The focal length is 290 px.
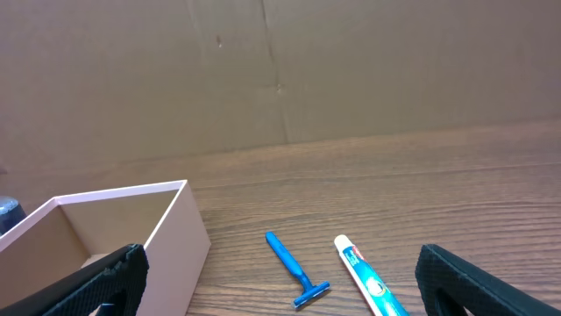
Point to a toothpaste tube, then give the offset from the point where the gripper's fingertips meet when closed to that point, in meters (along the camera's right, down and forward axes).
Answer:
(368, 281), offset (0.086, 0.084, 0.175)

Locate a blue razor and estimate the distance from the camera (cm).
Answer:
(294, 265), 30.7 cm

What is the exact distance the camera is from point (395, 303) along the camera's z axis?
0.813ft

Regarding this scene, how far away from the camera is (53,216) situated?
0.354 metres

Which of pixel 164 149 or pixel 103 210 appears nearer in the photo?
pixel 103 210

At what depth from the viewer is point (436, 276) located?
8.4 cm

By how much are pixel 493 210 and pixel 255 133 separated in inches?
17.70

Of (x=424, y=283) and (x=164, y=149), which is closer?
(x=424, y=283)

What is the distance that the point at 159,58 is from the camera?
1.938 feet

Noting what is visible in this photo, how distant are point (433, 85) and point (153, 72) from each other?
1.878 ft

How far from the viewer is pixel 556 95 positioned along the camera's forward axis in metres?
0.530

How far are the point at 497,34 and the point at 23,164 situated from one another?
1.148 meters

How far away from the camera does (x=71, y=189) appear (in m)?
0.627

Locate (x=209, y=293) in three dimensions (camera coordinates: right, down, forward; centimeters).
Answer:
(-7.5, 15.1, 31.3)

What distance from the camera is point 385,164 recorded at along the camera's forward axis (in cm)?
49.5

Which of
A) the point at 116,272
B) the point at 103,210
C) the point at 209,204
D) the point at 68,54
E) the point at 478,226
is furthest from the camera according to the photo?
the point at 68,54

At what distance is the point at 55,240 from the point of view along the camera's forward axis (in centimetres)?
35.3

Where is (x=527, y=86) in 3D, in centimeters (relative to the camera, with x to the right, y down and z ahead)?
(46.8, -13.2, 52.9)

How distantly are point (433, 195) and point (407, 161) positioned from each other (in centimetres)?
10.5
